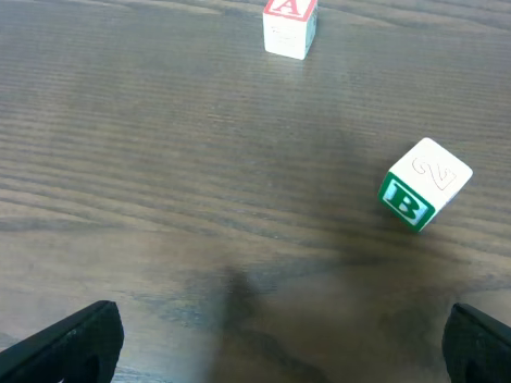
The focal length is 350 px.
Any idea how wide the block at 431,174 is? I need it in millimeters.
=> ~40 millimetres.
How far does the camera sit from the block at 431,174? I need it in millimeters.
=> ~172 millimetres.
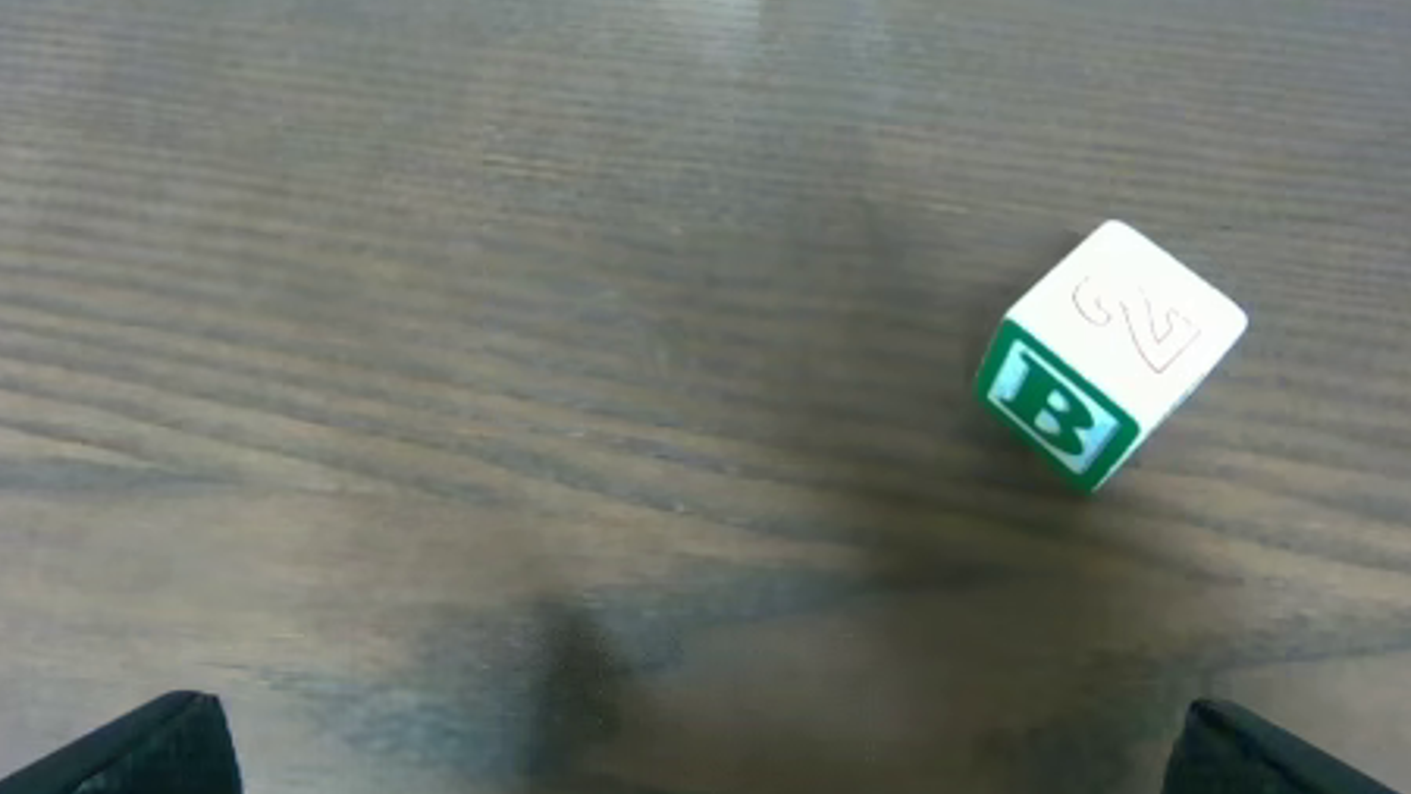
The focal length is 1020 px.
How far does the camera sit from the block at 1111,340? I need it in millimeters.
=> ~171 millimetres.
